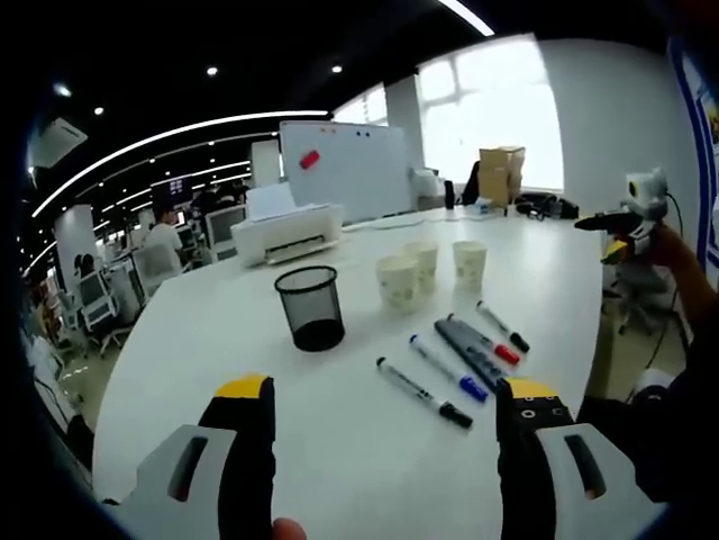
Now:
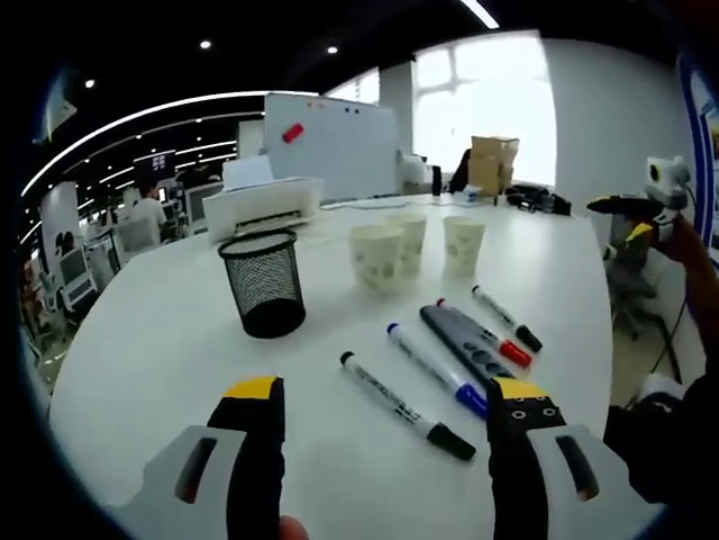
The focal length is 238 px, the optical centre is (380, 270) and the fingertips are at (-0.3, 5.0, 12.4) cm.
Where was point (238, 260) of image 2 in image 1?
[293, 294]
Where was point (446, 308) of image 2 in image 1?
[455, 321]
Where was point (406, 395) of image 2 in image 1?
[424, 386]
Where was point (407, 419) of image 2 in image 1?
[425, 400]
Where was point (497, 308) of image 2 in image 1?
[496, 319]
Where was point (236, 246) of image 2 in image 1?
[287, 282]
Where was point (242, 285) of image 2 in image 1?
[294, 311]
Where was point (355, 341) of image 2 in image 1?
[386, 350]
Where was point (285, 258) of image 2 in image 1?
[329, 290]
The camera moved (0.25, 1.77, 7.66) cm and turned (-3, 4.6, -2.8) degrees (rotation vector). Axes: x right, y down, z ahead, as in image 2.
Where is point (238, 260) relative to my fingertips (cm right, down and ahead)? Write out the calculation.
In image 1: (293, 294)
Lens distortion: too large to triangulate
Estimated depth ≈ 19.1 cm
Right of the camera ≈ -13.1 cm
Down from the camera ≈ -1.0 cm
From the fingertips = (right, down, depth) - fingertips = (-13.1, -1.0, 19.1) - (-0.3, 5.0, 12.4) = (-12.8, -6.0, 6.7) cm
If I closed now, would that point be between the fingertips? no
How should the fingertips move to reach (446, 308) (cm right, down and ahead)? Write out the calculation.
In image 1: (455, 321)
Lens distortion: too large to triangulate
Estimated depth ≈ 26.3 cm
Right of the camera ≈ 7.6 cm
Down from the camera ≈ 4.4 cm
From the fingertips = (right, down, depth) - fingertips = (7.6, 4.4, 26.3) - (-0.3, 5.0, 12.4) = (7.9, -0.6, 13.9) cm
If I closed now, would that point be between the fingertips? no
